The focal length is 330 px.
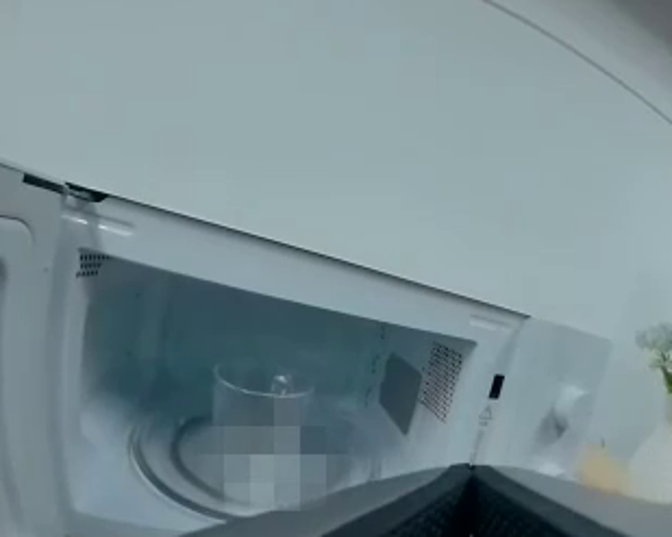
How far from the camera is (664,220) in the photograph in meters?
0.965

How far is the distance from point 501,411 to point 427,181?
2.886 ft

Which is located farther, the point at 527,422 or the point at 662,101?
the point at 662,101

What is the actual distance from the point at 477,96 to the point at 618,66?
0.805 meters

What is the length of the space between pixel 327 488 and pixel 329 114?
1001 mm

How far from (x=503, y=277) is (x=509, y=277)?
0.026 m

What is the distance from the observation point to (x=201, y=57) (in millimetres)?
1037

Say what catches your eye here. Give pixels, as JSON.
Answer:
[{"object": "clear glass cup", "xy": [268, 398]}]

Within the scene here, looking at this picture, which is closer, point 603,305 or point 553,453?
point 553,453

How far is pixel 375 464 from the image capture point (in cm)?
34.4

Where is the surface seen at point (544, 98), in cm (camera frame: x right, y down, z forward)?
(72.5, -67.9, 100.7)

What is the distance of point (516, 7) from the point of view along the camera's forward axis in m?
1.025

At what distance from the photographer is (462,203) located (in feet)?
3.285

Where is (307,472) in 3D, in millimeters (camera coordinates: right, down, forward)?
(-41, 205, 314)

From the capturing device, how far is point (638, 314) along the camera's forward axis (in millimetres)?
962

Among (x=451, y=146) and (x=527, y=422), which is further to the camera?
(x=451, y=146)

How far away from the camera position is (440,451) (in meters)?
0.253

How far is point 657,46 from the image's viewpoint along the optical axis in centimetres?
99.9
